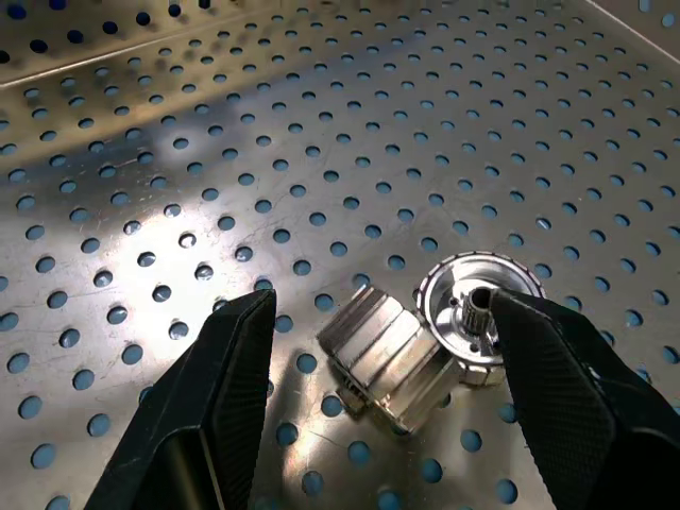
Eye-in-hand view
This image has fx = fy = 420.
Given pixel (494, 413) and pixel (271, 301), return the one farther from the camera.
Pixel (494, 413)
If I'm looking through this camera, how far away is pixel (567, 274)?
Around 147 millimeters
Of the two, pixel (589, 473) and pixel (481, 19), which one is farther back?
Pixel (481, 19)
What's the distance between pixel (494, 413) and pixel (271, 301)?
Around 76 millimeters
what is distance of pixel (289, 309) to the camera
Around 136 millimeters
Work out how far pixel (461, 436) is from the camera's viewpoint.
Around 121 millimeters
